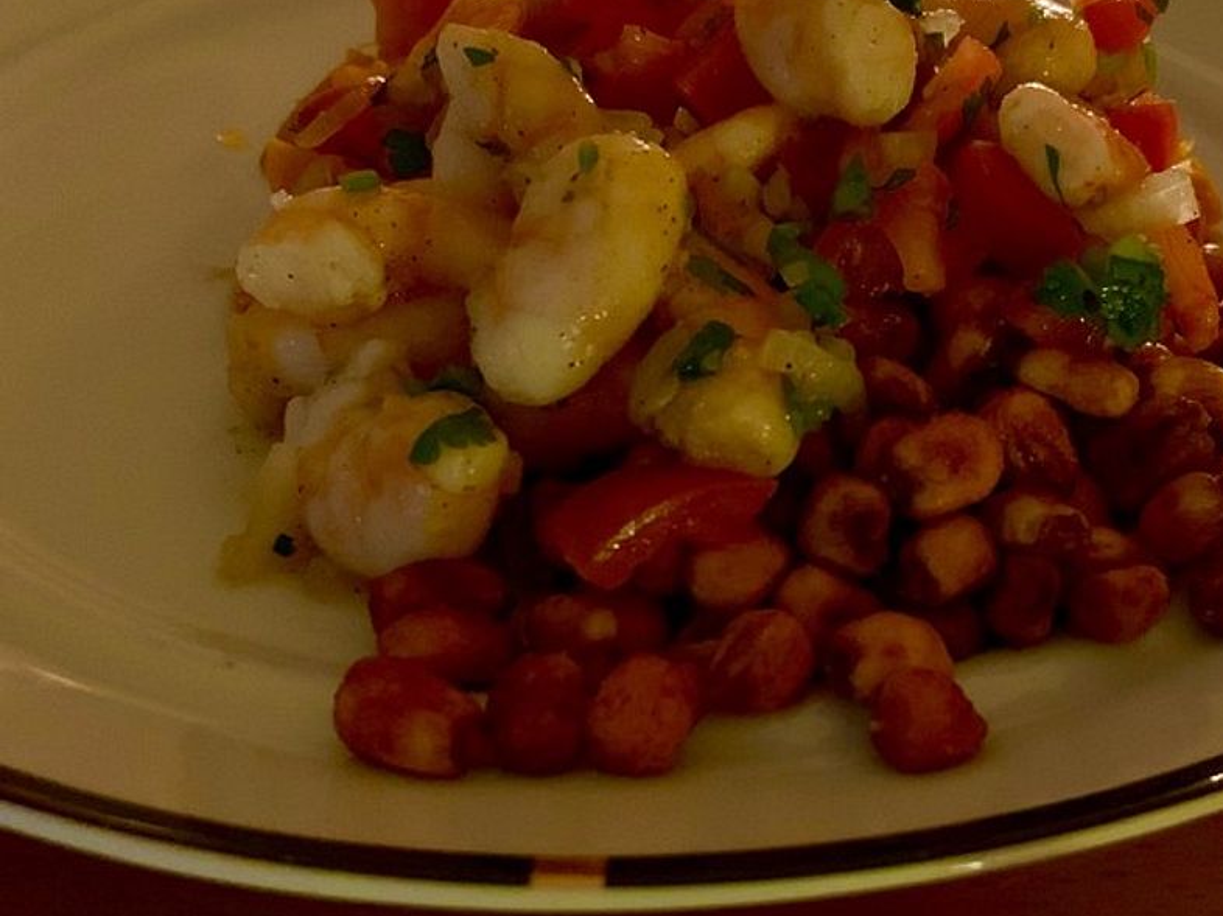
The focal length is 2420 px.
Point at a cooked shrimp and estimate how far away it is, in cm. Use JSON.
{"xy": [375, 476], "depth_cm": 30.5}
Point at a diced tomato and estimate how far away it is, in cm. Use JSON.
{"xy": [649, 515], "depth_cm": 30.3}
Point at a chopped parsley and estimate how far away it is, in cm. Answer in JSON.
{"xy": [1111, 290], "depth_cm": 32.2}
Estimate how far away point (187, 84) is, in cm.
41.1
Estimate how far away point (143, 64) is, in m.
0.413
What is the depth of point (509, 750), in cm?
27.5
